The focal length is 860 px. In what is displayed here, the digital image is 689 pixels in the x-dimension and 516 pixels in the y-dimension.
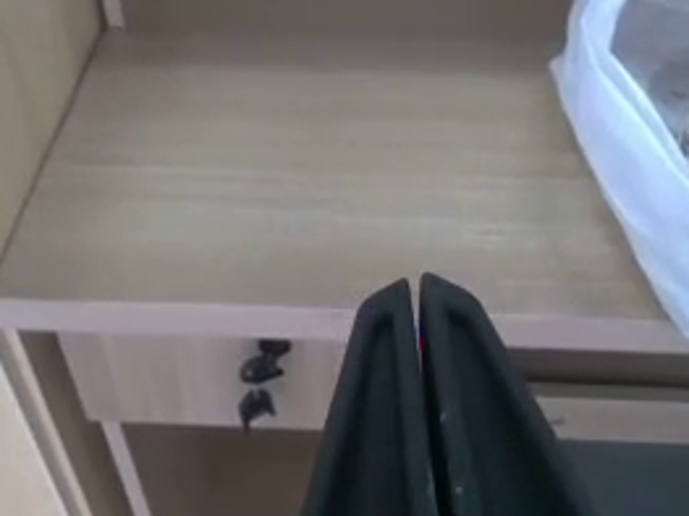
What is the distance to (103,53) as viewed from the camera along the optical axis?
649 millimetres

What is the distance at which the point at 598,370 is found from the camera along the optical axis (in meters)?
0.557

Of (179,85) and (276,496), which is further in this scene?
(276,496)

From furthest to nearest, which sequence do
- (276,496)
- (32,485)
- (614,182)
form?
(276,496) → (32,485) → (614,182)

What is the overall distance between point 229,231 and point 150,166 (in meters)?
0.081

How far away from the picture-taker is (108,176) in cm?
55.4

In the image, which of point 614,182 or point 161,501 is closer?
point 614,182

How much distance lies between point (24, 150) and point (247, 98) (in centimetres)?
15.9

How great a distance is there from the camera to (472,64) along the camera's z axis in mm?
647

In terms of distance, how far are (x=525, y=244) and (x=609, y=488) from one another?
66.0 centimetres

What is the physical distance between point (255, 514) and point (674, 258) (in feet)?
2.010

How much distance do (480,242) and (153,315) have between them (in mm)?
198

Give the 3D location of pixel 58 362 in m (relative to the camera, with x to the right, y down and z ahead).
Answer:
(-0.188, 0.070, 0.555)

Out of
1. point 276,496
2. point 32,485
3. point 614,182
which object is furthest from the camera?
point 276,496

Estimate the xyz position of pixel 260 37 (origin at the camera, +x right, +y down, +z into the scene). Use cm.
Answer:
(-6.4, -16.4, 66.6)

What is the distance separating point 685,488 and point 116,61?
2.782 feet

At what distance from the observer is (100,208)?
1.753 feet

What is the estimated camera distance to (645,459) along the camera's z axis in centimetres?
108.8

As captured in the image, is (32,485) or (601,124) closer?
(601,124)

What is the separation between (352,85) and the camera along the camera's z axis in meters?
0.626

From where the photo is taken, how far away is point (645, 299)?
49.4cm

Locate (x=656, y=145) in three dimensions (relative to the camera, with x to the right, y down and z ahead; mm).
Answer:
(161, -57, 454)

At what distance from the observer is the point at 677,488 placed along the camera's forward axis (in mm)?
1061
